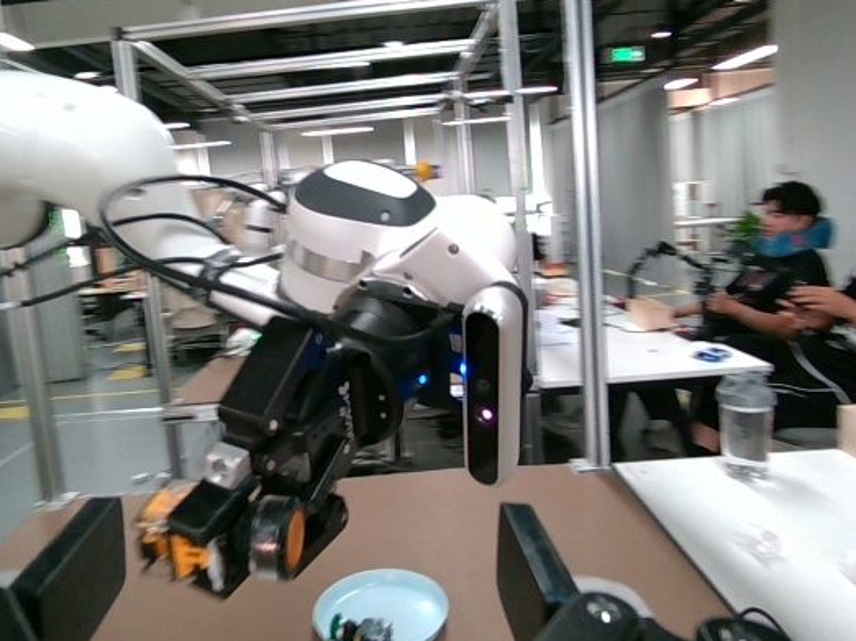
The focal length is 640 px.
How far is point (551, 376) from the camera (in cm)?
197.2
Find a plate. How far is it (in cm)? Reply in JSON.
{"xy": [400, 597], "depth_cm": 88.4}
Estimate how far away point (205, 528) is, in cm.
31.7
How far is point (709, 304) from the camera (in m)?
2.341
